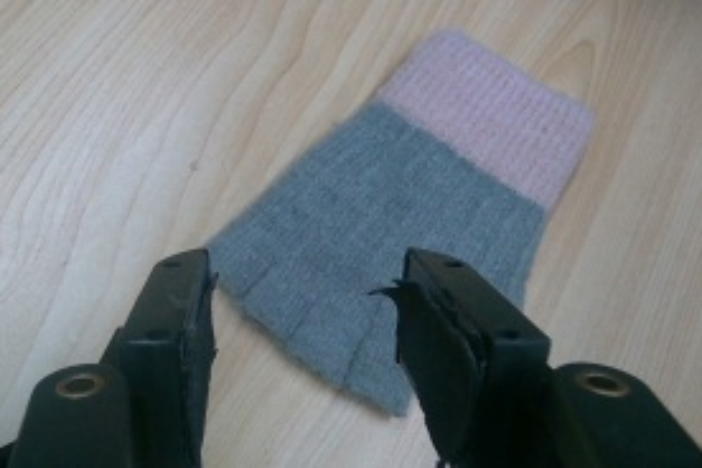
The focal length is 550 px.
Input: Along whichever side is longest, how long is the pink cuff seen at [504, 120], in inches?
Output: 3.3 inches end to end.
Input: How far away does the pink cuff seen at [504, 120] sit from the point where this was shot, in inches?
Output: 9.2 inches.
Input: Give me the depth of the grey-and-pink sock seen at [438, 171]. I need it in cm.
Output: 22.7 centimeters, roughly.
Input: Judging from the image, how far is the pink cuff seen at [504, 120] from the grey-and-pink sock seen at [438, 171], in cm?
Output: About 3.9 centimeters apart.
